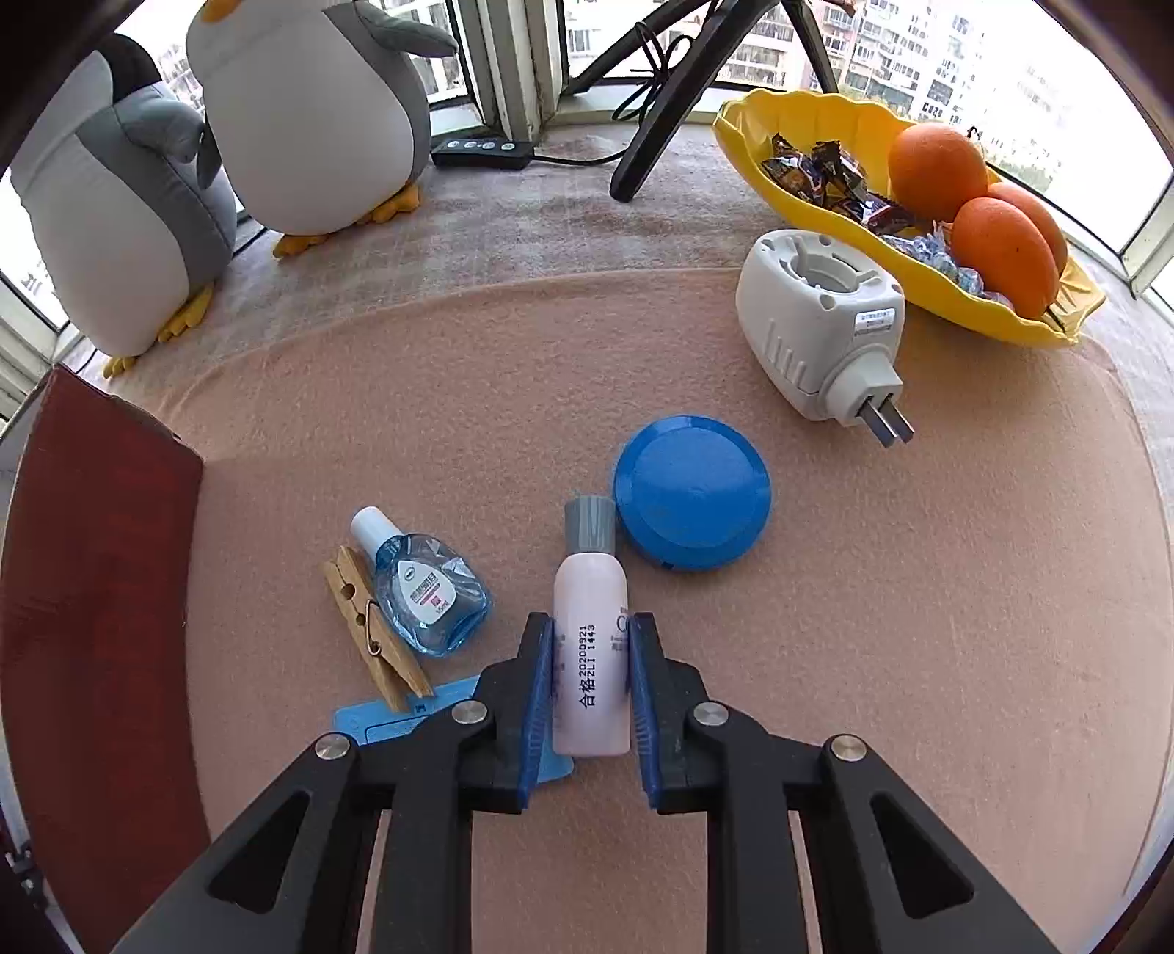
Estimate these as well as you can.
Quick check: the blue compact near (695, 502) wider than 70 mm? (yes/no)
No.

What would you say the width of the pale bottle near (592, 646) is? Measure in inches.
Looks like 0.7 in.

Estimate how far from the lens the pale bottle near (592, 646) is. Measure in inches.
I'd say 4.3 in.

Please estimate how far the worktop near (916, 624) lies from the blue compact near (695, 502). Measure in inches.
Best guess: 3.8 in.

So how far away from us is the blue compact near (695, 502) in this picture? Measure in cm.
13.3 cm, roughly.

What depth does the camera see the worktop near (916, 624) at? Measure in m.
I'd say 0.129 m.

